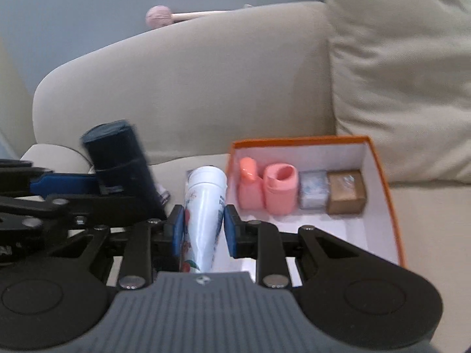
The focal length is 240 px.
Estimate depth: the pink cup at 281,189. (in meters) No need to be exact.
0.34 m.

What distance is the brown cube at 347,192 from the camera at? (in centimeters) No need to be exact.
32 cm.

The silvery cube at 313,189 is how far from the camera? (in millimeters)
357 mm.

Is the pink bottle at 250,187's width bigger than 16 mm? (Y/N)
Y.

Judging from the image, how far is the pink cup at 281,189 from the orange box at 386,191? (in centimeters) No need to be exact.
16 cm.

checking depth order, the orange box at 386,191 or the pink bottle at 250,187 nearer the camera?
The orange box.

